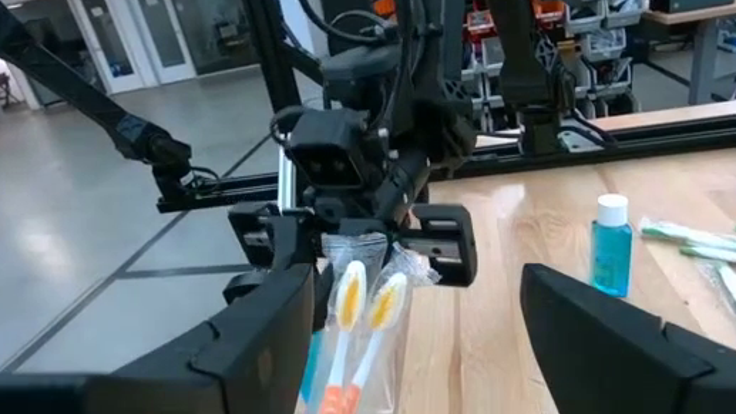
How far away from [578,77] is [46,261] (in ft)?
10.073

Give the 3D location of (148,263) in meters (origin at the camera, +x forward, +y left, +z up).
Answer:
(2.445, 1.164, -0.302)

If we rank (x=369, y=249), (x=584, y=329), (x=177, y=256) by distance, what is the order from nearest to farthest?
(x=584, y=329), (x=369, y=249), (x=177, y=256)

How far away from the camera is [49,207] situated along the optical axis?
355.2 cm

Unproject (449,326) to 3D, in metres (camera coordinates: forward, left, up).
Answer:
(0.414, -0.073, -0.107)

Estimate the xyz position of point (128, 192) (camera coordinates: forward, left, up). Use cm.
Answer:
(349.5, 181.7, 10.9)

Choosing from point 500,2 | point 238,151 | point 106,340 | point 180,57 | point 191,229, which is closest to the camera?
point 500,2

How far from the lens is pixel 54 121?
523.3 centimetres

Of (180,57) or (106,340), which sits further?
(180,57)

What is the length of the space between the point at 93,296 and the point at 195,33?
335.1cm

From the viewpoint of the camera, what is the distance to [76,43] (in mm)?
4588

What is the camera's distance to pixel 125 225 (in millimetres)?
2965

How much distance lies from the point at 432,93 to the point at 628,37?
1.986m

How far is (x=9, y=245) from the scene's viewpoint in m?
3.049

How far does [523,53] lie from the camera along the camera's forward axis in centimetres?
56.3

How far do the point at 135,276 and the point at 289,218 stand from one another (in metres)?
2.370

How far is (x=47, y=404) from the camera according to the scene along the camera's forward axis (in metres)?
0.036

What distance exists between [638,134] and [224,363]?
726mm

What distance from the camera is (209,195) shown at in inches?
30.59

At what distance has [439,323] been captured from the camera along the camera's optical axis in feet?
1.378

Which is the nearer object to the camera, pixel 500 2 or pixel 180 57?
pixel 500 2

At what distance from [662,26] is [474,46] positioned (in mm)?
760

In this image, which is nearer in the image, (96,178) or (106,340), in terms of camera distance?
(106,340)
